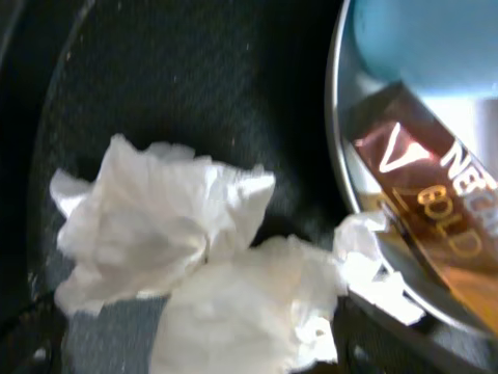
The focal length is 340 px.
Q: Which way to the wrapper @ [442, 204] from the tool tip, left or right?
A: right
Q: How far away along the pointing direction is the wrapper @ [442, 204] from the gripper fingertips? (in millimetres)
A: 27
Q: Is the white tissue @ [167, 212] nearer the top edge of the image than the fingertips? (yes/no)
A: Yes.
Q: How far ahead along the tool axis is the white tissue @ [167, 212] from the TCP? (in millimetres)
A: 9
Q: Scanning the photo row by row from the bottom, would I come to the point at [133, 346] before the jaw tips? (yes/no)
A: Yes.
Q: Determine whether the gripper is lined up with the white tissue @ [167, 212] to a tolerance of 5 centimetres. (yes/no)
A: Yes.
